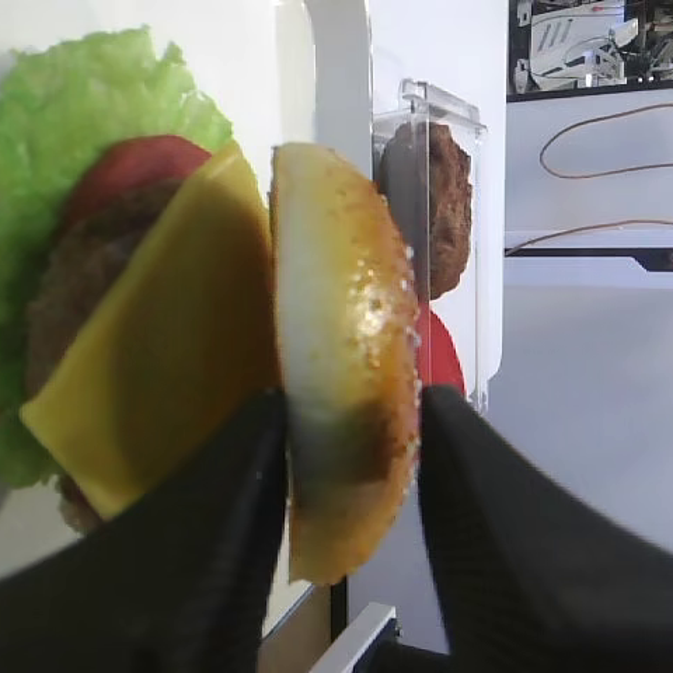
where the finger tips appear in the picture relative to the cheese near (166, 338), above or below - Below
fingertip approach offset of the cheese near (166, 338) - 0.8 inches
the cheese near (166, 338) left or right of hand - Left
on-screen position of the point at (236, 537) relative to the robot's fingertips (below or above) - Below
